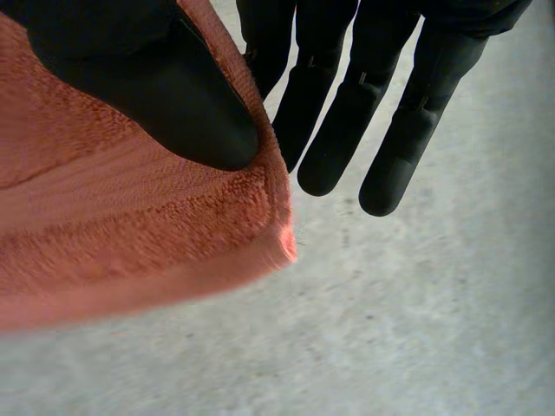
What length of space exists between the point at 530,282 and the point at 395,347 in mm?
515

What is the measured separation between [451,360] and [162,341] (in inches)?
27.14

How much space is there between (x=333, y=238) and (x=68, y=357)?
47.8 centimetres

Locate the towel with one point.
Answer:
(129,217)

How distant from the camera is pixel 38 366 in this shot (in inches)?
18.13

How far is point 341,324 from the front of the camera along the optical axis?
2.239 ft

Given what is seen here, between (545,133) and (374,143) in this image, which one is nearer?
(374,143)

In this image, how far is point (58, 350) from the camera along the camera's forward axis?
47.1 cm

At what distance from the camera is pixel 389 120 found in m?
0.746

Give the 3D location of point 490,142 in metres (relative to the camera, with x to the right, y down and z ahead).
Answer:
(0.572, -0.166, 0.897)

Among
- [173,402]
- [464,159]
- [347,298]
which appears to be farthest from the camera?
[464,159]

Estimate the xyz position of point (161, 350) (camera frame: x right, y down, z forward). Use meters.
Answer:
(-0.176, 0.227, 0.531)

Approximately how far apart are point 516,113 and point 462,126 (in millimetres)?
235

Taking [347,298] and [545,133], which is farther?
[545,133]

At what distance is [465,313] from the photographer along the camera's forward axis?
0.846m

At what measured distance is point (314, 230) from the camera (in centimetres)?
66.0

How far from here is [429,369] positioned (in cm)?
78.8

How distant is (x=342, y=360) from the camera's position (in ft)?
2.236
